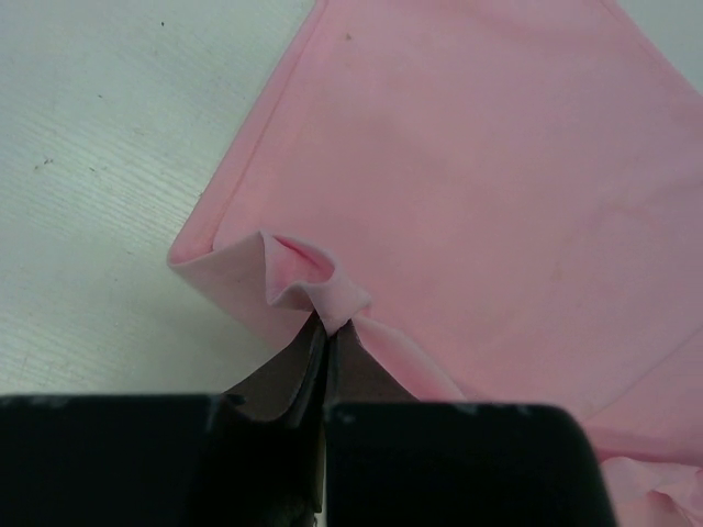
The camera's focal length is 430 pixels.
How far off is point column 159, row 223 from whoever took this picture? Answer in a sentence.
From the lens, point column 159, row 223 is about 21.8 cm away.

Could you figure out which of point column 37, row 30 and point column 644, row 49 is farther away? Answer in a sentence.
Out of point column 37, row 30 and point column 644, row 49, the one further from the camera is point column 644, row 49.

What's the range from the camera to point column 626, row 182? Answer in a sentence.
The camera sees point column 626, row 182 at a depth of 33.6 cm.

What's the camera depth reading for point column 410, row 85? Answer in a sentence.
The distance between the lens and point column 410, row 85 is 26.7 cm.

